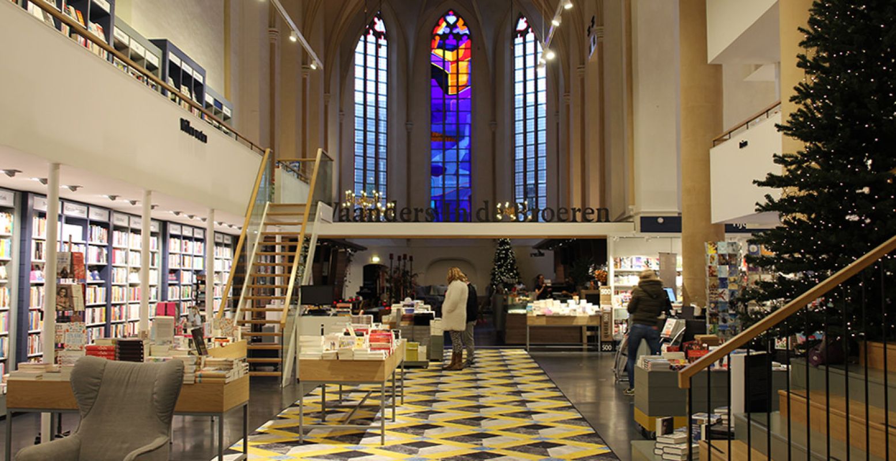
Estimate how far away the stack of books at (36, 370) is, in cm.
579.3
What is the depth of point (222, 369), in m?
5.754
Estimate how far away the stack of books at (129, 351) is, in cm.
603.5
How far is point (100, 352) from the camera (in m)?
6.055
